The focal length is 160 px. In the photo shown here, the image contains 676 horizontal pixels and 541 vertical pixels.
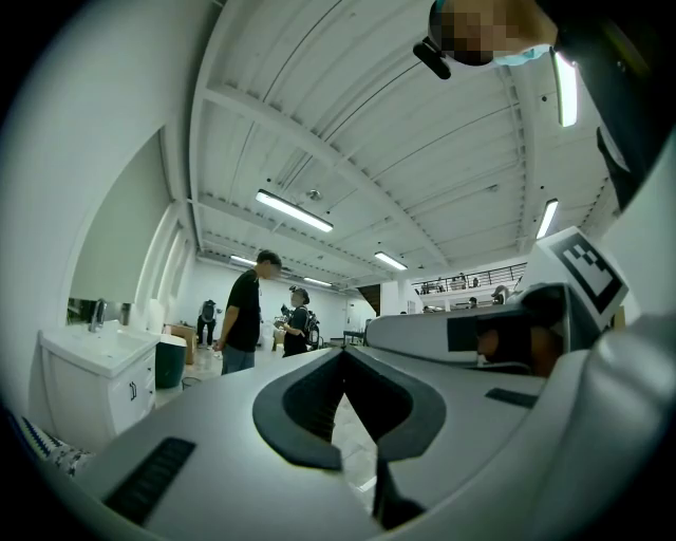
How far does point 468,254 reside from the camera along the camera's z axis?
11.445 ft

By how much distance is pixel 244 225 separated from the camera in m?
3.100

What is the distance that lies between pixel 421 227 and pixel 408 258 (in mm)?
1474

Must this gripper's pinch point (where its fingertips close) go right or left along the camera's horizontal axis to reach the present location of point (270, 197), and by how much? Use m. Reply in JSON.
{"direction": "left", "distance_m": 0.903}

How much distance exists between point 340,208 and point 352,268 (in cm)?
282.4

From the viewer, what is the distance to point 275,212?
8.821 feet

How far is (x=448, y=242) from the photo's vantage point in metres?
3.129

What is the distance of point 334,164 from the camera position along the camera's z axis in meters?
1.468

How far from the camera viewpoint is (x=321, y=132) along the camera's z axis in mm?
1320

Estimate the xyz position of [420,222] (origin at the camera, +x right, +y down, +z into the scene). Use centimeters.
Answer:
(141.9, -82.9, 261.5)

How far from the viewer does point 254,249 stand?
4.236 metres

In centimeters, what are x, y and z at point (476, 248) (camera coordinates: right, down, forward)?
(330.9, -48.6, 318.7)

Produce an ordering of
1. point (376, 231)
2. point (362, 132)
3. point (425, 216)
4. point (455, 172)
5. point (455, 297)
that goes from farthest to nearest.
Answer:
point (455, 297)
point (376, 231)
point (425, 216)
point (455, 172)
point (362, 132)

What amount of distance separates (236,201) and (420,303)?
5824mm

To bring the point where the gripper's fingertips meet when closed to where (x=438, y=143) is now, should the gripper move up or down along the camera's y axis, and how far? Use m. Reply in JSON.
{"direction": "up", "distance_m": 1.366}

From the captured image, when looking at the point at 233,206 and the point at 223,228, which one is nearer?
the point at 233,206

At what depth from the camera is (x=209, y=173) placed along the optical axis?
67.80 inches

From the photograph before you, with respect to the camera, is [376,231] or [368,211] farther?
[376,231]

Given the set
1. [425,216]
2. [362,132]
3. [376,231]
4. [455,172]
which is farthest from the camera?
[376,231]

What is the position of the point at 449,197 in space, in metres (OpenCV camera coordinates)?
(1.557, -1.035, 1.925)

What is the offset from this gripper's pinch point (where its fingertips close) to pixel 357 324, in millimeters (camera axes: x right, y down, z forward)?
(506, 1751, 4806)

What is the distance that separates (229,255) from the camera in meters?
4.424

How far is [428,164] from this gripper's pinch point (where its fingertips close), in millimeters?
2159

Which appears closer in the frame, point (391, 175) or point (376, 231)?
point (391, 175)

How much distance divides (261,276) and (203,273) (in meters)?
4.323

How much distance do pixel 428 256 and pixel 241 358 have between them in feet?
14.058

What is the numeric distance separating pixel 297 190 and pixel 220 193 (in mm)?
1404
